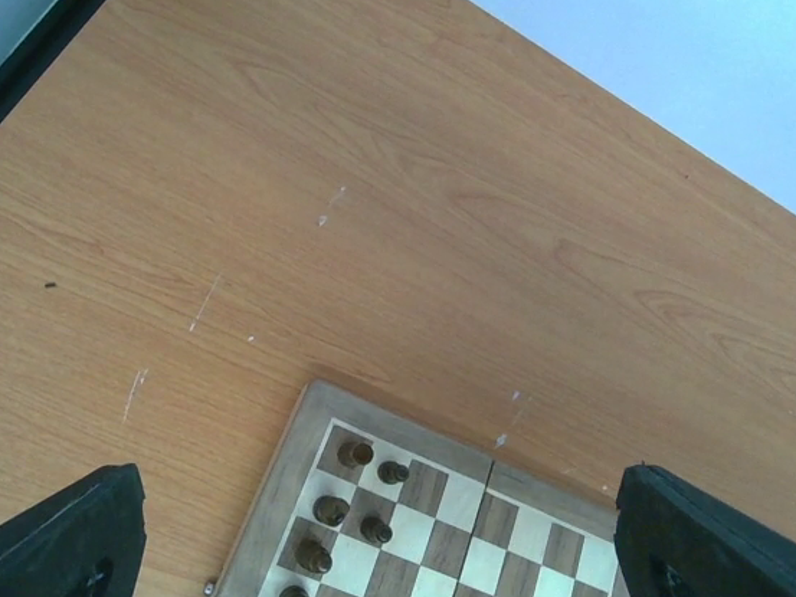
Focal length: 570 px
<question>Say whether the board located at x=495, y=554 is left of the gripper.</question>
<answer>No.</answer>
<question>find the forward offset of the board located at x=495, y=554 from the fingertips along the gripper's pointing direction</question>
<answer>Roughly 8.0 inches.</answer>
